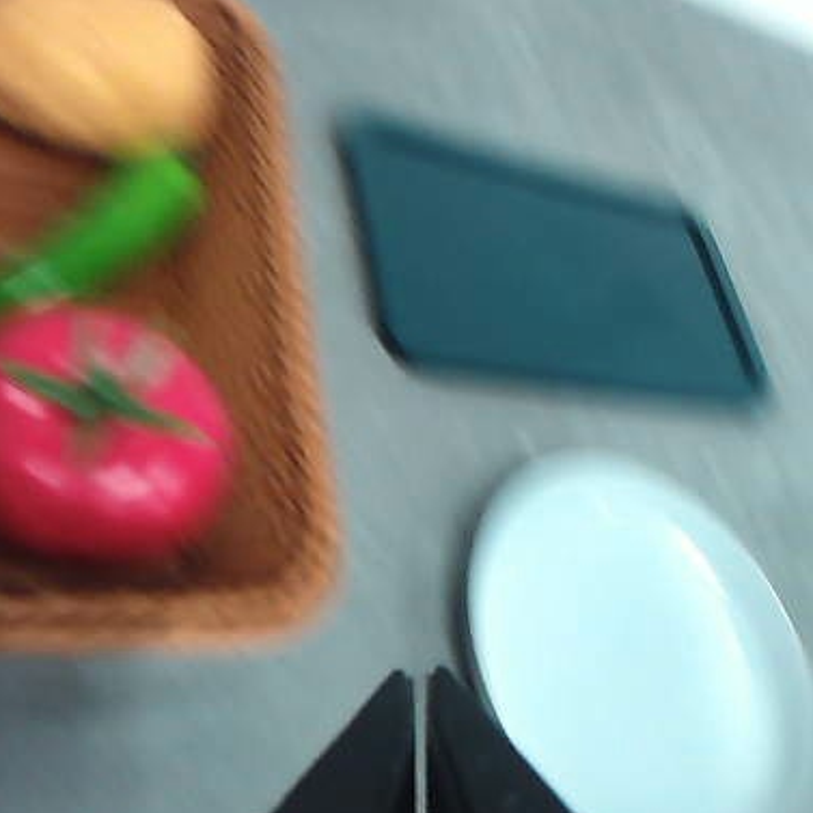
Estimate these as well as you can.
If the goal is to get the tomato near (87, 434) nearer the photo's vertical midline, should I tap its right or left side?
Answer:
left
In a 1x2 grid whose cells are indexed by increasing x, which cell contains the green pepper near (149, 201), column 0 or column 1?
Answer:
column 0
